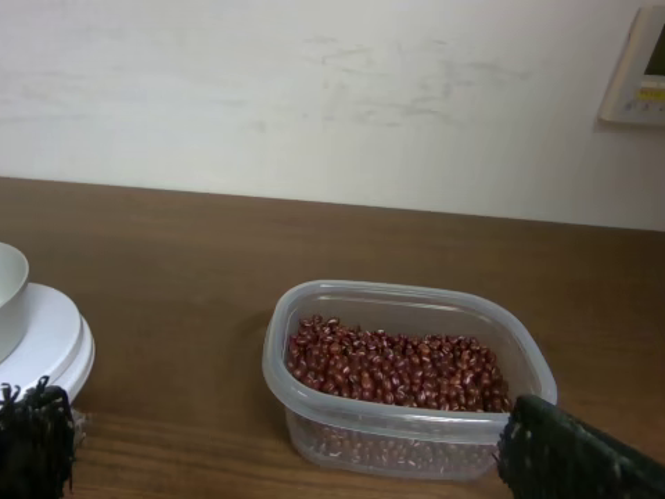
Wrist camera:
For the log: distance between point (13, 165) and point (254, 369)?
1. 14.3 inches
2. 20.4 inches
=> 2
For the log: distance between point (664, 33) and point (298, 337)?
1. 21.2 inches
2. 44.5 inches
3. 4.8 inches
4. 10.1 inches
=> 1
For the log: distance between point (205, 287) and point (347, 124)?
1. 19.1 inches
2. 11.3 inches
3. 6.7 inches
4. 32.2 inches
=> 2
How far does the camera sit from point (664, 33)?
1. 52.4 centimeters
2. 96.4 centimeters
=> 1
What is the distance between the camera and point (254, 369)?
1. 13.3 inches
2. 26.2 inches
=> 1
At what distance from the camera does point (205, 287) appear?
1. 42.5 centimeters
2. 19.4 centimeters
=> 1
